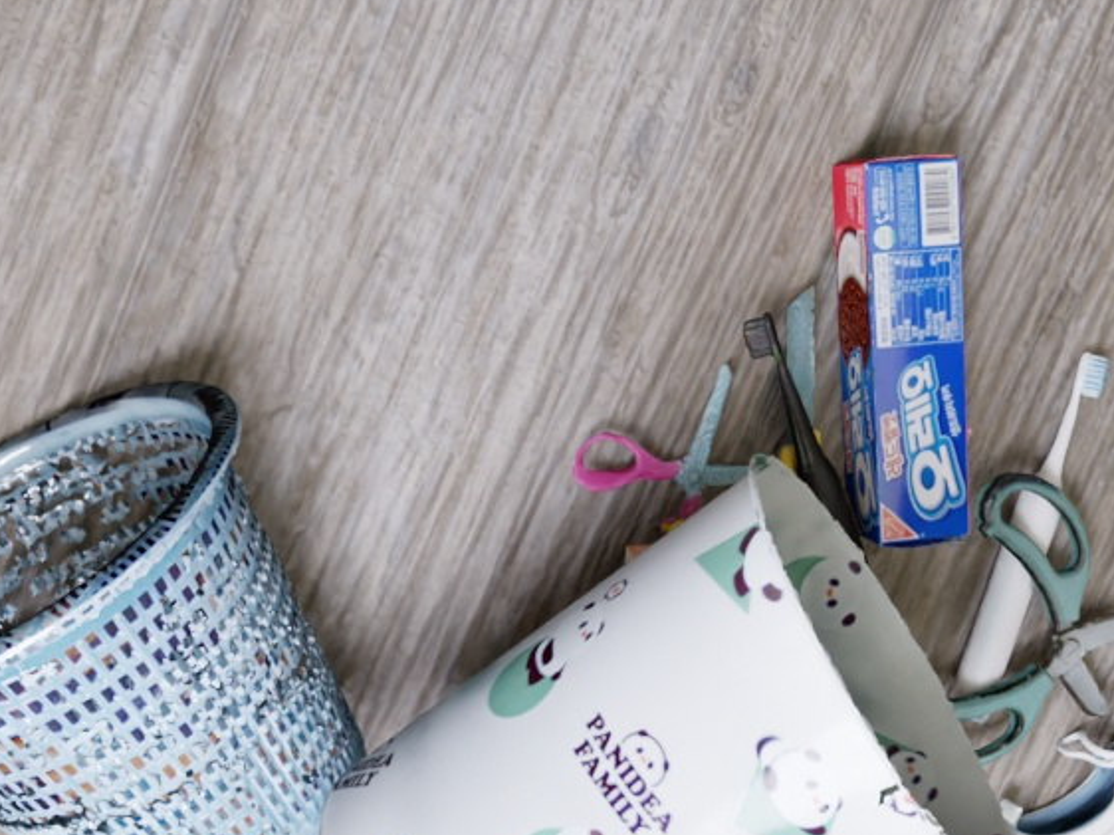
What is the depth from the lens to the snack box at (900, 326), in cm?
98.8
